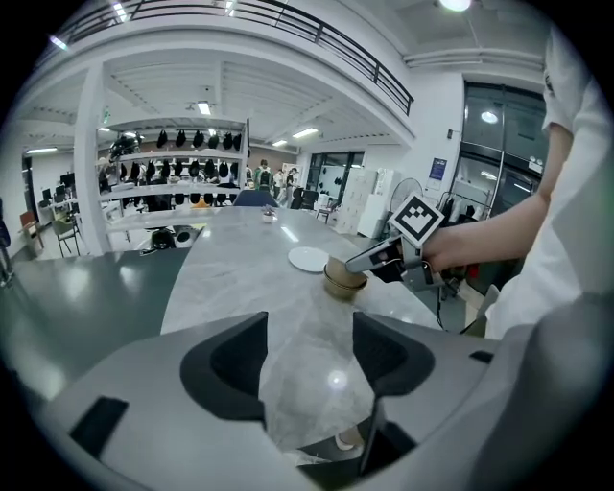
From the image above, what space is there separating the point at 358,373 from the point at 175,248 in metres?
2.211

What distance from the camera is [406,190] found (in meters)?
2.810

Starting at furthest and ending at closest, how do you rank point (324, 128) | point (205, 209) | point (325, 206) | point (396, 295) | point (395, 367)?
1. point (325, 206)
2. point (324, 128)
3. point (205, 209)
4. point (396, 295)
5. point (395, 367)

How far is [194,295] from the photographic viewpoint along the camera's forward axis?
0.858 feet

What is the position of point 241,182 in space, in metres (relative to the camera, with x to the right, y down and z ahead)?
(-0.854, -0.775, 1.624)

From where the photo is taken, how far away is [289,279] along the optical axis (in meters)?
0.381

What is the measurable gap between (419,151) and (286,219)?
11.701 feet

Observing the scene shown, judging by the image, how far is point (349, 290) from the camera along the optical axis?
32.1 centimetres

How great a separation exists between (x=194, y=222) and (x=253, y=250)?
5.785 feet

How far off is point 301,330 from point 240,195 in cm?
126.2

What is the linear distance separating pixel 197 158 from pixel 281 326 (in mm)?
2326

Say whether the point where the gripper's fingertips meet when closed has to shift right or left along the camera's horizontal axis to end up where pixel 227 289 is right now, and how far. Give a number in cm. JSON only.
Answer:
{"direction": "left", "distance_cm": 20.1}

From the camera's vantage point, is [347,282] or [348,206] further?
[348,206]

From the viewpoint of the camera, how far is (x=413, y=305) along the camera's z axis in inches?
13.88

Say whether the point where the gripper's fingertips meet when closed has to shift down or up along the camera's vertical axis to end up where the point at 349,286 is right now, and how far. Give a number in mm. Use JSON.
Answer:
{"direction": "down", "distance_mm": 44}

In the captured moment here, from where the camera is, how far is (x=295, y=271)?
1.364 ft

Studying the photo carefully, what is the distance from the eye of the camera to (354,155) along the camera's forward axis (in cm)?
417.2

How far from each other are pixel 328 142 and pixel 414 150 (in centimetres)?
317.6

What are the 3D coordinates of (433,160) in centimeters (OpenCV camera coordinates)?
(258.1, -176.6, 222.0)

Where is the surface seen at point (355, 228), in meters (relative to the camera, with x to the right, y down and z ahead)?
(1.204, -0.423, 3.705)

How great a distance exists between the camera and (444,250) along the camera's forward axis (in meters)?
0.190

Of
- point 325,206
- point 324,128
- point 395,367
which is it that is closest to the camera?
point 395,367

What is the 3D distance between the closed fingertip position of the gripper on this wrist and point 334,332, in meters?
0.196

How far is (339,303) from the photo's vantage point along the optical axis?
331 mm

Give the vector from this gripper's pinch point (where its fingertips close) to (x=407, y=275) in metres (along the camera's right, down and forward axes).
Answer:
(0.164, 0.002, 0.115)

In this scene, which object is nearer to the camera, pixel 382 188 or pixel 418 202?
pixel 418 202
